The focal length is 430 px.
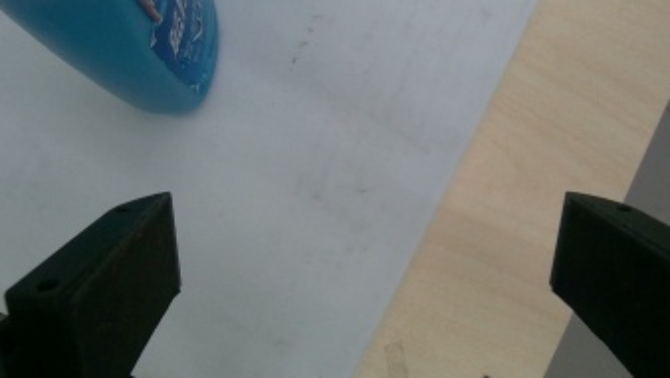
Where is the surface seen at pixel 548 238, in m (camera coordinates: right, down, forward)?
(0.142, 0.033, 0.290)

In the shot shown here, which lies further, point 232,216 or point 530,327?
point 530,327

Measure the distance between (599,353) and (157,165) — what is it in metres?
1.15

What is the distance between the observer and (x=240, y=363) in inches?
9.88

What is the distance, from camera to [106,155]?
0.25m

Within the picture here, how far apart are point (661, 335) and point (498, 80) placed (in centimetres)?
22.3

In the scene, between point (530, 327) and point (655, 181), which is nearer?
point (530, 327)

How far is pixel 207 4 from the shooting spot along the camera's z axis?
22.3 centimetres

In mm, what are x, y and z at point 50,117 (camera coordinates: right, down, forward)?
(-165, -41, 245)

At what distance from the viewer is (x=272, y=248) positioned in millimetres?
254

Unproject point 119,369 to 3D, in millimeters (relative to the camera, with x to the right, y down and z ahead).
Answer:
(-36, 30, 70)

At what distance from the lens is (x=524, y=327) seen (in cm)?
28.6

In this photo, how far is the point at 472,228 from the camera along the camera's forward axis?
0.934 ft

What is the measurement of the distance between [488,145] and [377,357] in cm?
15.6

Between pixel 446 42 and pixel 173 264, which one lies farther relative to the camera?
pixel 446 42

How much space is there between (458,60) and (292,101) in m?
0.11

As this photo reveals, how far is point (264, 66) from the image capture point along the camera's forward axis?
0.26m

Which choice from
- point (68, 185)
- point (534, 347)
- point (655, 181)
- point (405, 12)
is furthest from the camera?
point (655, 181)

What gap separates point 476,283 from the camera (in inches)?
11.18

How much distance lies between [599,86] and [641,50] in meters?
0.04

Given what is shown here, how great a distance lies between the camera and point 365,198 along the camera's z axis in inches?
10.23

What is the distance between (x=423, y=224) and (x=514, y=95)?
0.364 feet

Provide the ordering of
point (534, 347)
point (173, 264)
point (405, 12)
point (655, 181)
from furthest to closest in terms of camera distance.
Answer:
point (655, 181) > point (534, 347) > point (405, 12) > point (173, 264)
